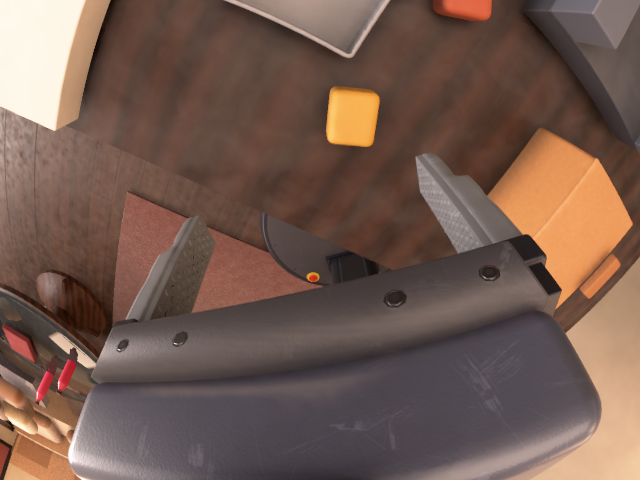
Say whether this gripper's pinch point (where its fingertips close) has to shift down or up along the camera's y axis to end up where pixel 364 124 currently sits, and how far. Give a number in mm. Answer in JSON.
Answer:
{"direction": "up", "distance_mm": 76}

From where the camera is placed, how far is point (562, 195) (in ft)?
0.733

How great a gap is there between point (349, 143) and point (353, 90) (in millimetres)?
45

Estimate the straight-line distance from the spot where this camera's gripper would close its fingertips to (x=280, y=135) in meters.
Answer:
0.150

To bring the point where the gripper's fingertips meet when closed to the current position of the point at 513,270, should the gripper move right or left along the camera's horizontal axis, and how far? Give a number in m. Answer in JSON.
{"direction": "right", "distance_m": 0.046}

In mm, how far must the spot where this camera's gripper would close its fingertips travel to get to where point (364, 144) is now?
127

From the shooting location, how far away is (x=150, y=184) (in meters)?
1.229

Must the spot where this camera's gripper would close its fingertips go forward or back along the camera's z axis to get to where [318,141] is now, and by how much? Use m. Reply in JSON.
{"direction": "forward", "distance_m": 0.129}

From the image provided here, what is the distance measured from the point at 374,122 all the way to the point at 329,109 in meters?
0.039

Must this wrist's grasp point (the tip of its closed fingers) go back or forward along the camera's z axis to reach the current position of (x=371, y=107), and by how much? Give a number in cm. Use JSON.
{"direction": "forward", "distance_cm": 8.3}

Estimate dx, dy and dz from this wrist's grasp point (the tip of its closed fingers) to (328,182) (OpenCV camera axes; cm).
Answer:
(1.4, -3.8, 15.4)

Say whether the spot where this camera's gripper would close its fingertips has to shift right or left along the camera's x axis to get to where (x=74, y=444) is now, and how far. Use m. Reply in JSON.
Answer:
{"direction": "left", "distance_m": 0.050}

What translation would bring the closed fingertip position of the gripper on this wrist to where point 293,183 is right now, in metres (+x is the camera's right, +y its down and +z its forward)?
(-0.020, -0.037, 0.154)

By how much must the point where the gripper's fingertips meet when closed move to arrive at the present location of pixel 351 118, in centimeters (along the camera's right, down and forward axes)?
(3.1, -8.0, 8.8)

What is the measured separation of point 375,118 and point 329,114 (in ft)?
0.125

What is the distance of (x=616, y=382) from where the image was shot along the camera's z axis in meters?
1.369

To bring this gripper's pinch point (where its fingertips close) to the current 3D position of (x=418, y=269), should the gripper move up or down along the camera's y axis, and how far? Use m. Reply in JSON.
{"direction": "down", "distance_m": 0.025}

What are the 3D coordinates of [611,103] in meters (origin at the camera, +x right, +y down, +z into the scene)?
(0.304, -0.142, 0.207)

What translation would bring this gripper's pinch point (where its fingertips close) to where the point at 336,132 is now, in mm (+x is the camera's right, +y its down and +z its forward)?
(19, -70, 95)

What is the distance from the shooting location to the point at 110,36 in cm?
20.6
